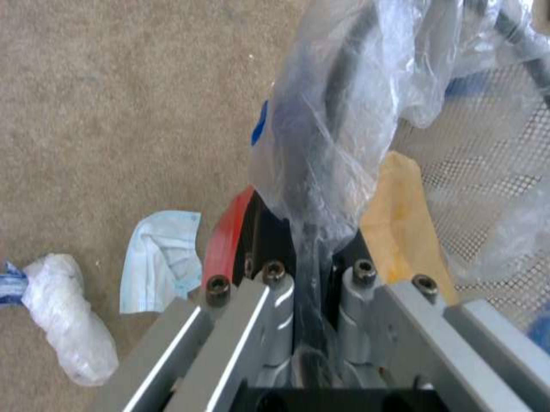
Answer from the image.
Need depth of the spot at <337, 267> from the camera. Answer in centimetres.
roughly 9.7 centimetres
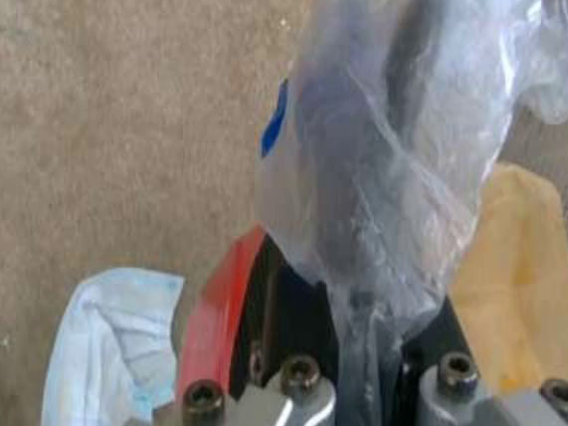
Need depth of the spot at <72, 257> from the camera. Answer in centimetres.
roughly 42.2 centimetres
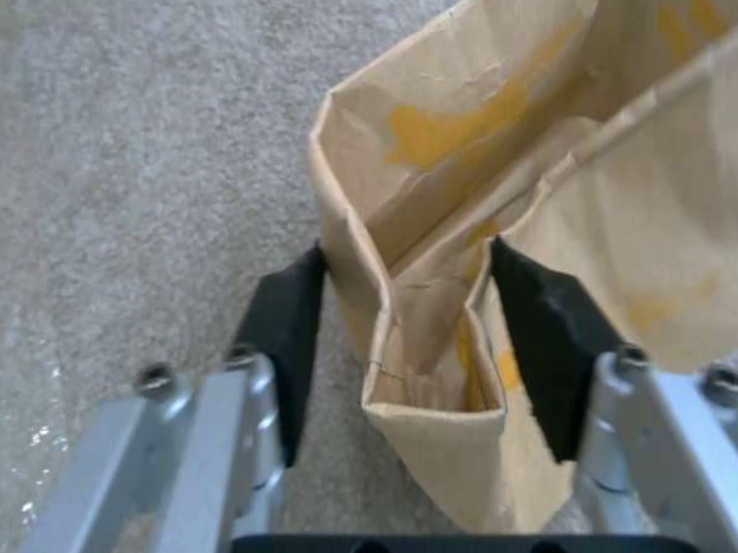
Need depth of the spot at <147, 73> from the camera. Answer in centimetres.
roughly 20.6 centimetres
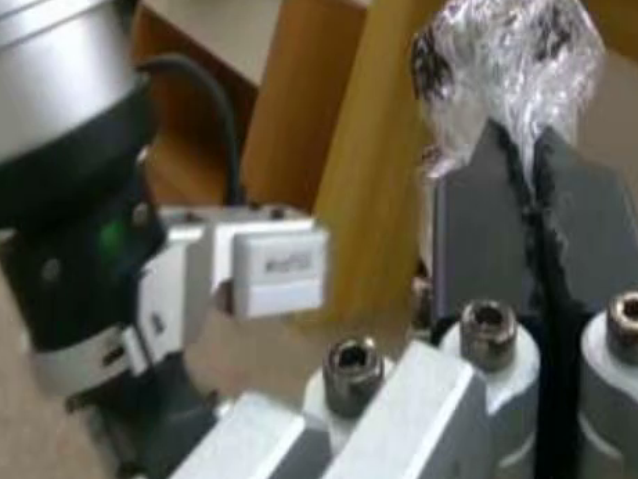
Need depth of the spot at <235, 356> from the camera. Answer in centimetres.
roughly 111.4 centimetres
